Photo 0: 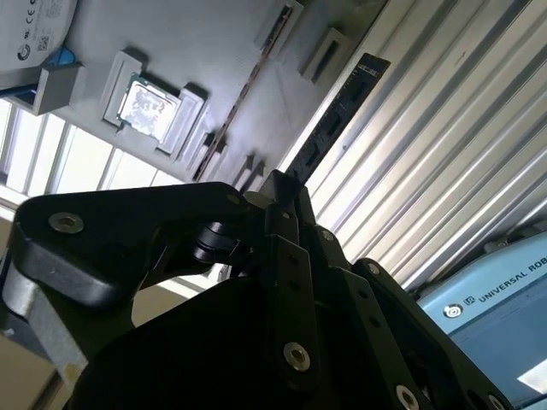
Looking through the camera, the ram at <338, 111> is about 14.3 centimeters away.
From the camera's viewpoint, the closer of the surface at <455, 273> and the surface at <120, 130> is the surface at <120, 130>.
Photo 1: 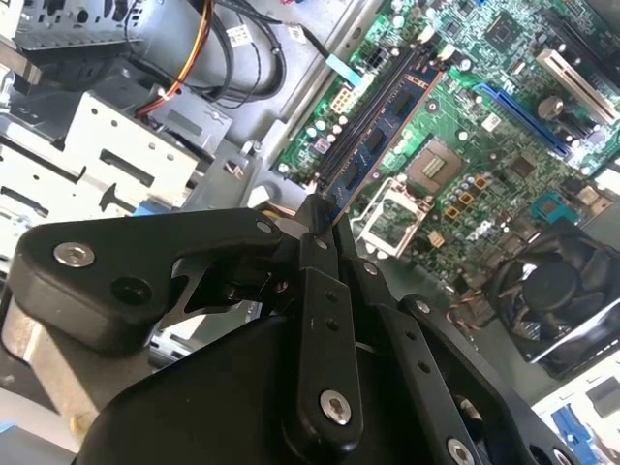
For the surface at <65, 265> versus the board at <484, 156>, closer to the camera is the surface at <65, 265>.
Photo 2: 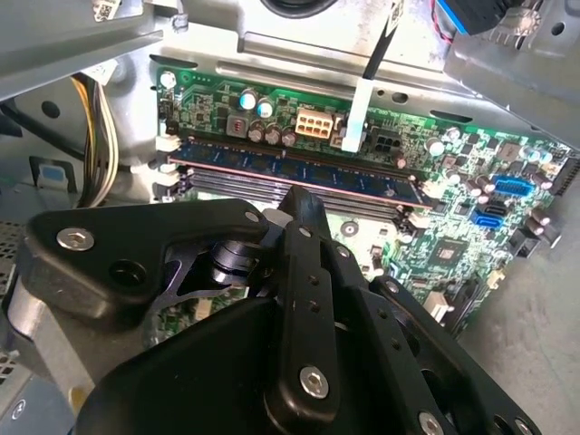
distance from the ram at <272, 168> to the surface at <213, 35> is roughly 7.3 centimeters
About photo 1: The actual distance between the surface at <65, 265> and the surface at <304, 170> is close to 29.3 centimeters.
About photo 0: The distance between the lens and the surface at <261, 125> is 25.9 centimeters.
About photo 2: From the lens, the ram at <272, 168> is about 18.5 centimeters away.
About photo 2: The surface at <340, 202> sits 21.9 centimeters from the camera.
